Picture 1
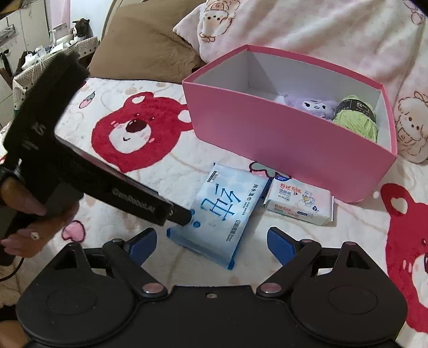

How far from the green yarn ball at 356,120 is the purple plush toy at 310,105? 9 cm
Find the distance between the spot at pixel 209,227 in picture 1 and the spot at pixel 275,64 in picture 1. 33 cm
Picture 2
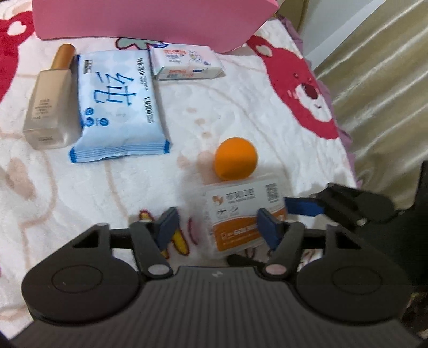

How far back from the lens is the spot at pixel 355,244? 7 cm
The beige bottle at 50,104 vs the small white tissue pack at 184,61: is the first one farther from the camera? no
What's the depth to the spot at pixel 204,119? 20 cm
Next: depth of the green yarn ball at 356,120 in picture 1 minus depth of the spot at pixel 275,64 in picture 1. -10 cm
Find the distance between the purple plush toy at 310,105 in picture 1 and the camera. 30 cm
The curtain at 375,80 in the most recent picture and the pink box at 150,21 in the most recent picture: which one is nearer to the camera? the pink box
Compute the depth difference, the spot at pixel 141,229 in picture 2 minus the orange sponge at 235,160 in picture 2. -8 cm
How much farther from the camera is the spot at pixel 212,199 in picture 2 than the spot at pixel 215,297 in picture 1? 9 cm
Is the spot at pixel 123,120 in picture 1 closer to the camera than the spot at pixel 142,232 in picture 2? no
